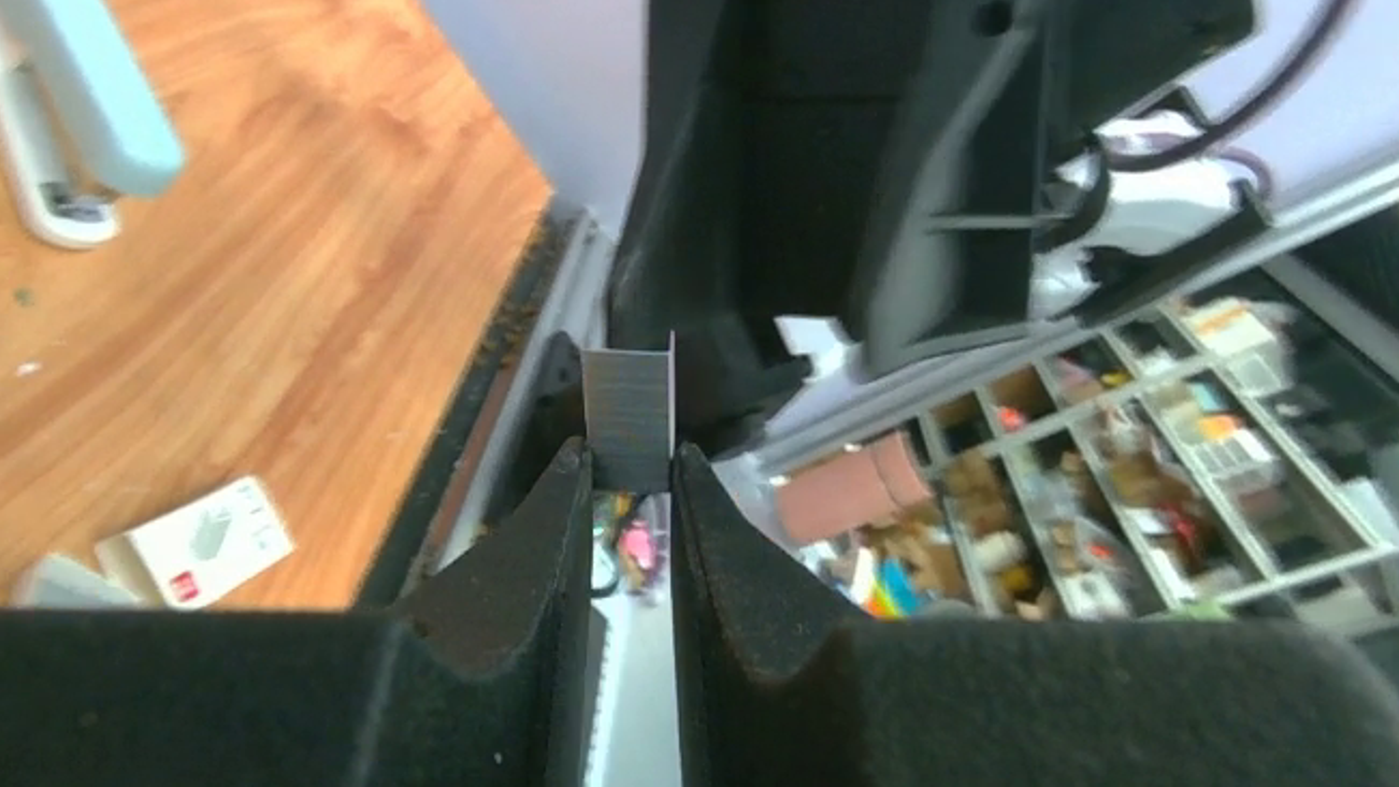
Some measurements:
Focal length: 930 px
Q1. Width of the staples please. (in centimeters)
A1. 1.3 cm.

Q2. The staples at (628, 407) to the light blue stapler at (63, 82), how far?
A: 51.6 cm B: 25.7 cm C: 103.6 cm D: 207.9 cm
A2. B

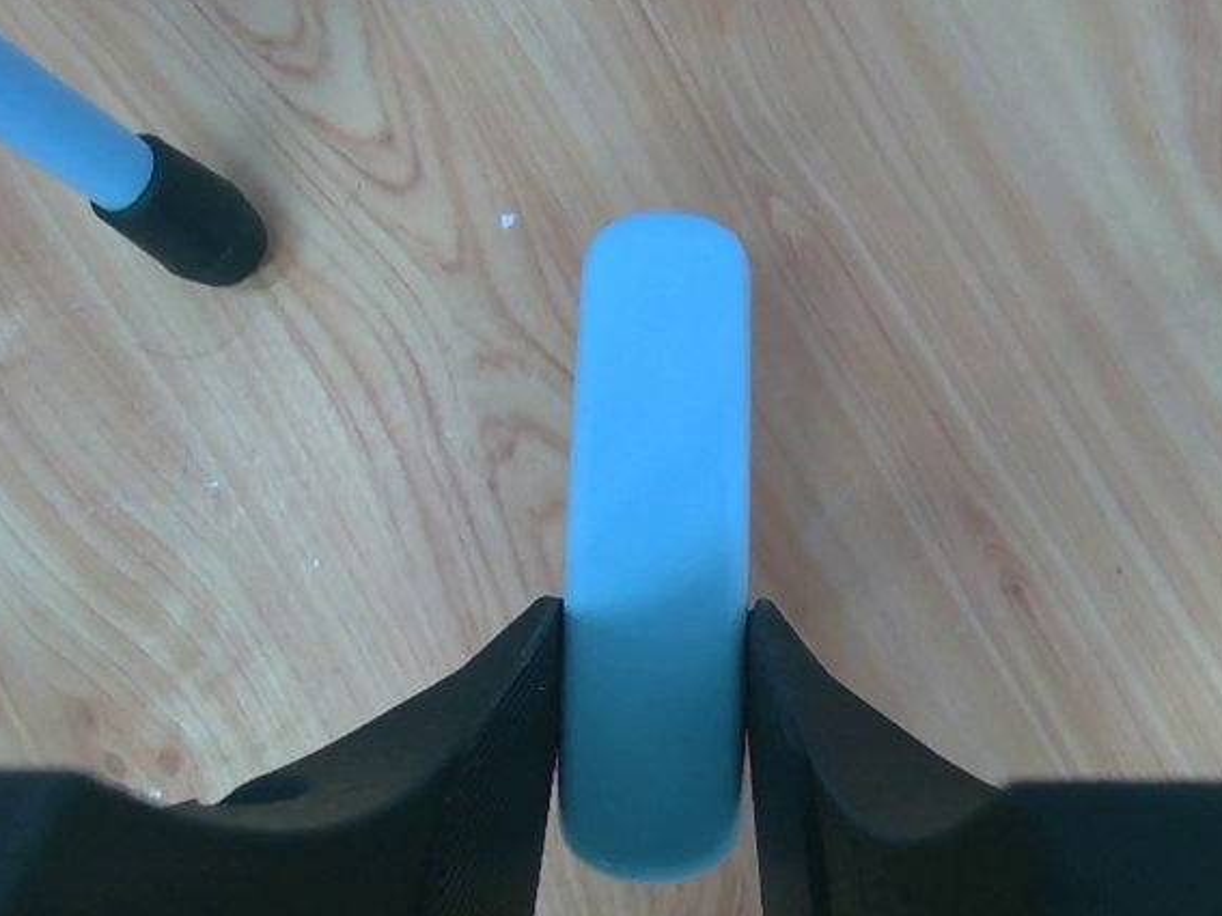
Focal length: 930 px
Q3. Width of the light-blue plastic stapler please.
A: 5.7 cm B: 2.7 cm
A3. B

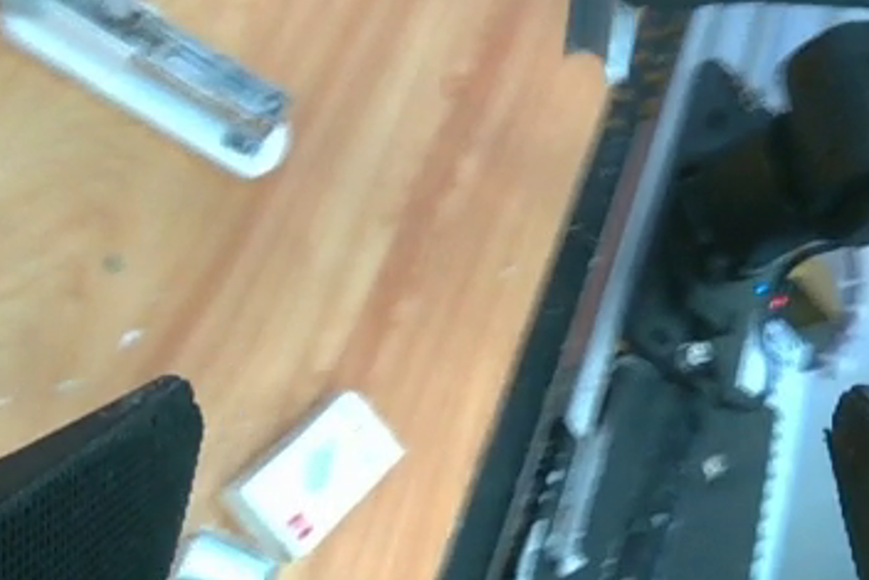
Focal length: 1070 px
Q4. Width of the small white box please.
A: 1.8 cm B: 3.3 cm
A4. B

